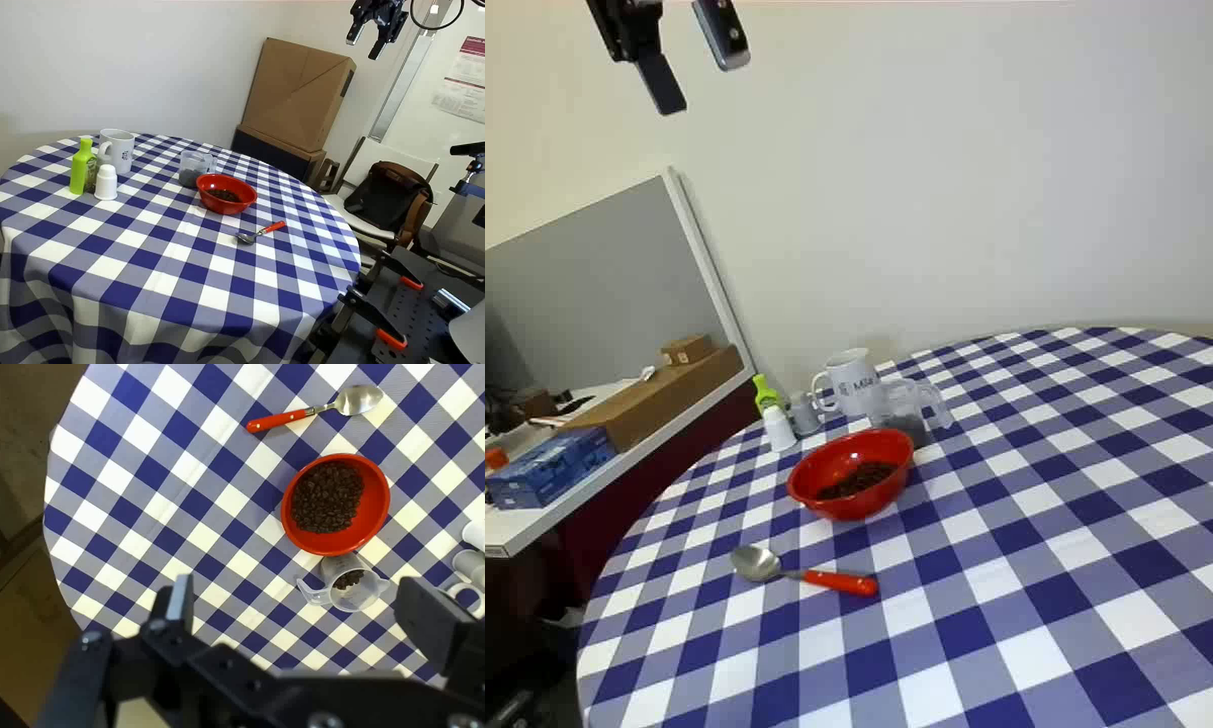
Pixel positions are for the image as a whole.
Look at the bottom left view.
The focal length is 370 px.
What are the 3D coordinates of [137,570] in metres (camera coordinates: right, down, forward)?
(-0.188, 0.044, 0.652)

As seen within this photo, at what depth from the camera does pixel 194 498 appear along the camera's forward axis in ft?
1.976

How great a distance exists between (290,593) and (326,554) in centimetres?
12.2

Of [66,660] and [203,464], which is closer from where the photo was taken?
[66,660]

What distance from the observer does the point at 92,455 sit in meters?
0.562

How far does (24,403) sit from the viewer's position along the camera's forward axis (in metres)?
1.216

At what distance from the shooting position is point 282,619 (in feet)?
2.349

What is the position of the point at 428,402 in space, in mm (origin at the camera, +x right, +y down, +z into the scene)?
(275, -212, 563)

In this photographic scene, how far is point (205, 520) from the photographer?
0.620 m

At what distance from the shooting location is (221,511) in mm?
615

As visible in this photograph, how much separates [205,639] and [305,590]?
0.219 metres

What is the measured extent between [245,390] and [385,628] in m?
0.518

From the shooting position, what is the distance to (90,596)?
26.32 inches

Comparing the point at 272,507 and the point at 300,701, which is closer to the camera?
the point at 300,701

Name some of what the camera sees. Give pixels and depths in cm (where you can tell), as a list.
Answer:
- curved worktop (203,495): 60.2 cm
- red bowl (373,501): 60.8 cm
- clear handled jar (365,596)
- checked cloth (203,538): 63.4 cm

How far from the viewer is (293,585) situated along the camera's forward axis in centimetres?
68.5

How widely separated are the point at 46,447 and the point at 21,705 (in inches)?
33.47

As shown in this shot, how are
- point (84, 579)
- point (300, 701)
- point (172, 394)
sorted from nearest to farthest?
point (300, 701) < point (172, 394) < point (84, 579)
